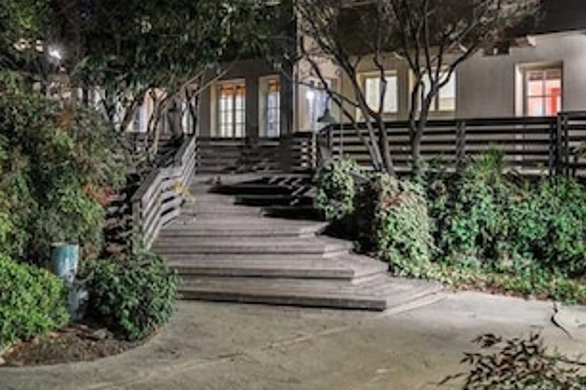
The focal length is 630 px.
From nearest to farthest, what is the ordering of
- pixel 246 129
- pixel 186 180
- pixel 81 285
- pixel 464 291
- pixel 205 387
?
pixel 205 387 < pixel 81 285 < pixel 464 291 < pixel 186 180 < pixel 246 129

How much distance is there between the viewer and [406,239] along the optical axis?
9.57 m

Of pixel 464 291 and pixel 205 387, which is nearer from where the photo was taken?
pixel 205 387

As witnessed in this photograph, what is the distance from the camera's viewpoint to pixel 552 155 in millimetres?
11684

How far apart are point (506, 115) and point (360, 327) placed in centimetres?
893

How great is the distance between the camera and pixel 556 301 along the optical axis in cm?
883

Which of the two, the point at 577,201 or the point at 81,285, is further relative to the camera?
the point at 577,201

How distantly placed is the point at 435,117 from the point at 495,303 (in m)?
8.01

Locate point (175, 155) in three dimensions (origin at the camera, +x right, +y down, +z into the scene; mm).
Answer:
(-2188, -727, 11434)

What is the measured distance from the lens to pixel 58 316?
618 centimetres

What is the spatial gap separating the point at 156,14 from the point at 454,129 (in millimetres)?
6082

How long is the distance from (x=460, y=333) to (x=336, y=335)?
52.7 inches

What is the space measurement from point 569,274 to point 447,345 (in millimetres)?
3586

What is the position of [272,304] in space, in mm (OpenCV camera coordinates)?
(-279, 1365, 7991)

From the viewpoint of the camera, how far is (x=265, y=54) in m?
12.5

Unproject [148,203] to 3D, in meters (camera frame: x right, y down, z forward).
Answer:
(-2.11, 0.12, 8.99)

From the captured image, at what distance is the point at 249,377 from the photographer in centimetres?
544

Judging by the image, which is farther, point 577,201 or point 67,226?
point 577,201

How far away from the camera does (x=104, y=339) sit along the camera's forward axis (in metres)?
6.29

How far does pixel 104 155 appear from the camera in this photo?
318 inches

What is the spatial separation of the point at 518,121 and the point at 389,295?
5388mm

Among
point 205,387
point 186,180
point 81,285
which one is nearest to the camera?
point 205,387

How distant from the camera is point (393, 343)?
6619mm
